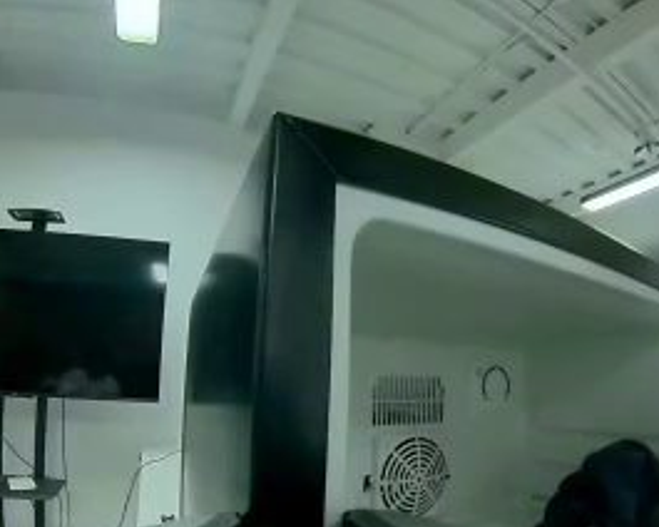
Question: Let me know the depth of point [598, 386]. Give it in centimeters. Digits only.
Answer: 34.2

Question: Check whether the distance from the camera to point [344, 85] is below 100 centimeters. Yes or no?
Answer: No

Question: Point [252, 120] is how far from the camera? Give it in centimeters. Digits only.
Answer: 250.4

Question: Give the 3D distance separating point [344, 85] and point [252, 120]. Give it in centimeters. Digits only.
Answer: 65.1

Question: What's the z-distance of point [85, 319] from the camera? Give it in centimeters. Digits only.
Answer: 136.8

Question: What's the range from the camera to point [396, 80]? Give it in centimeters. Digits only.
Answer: 229.9

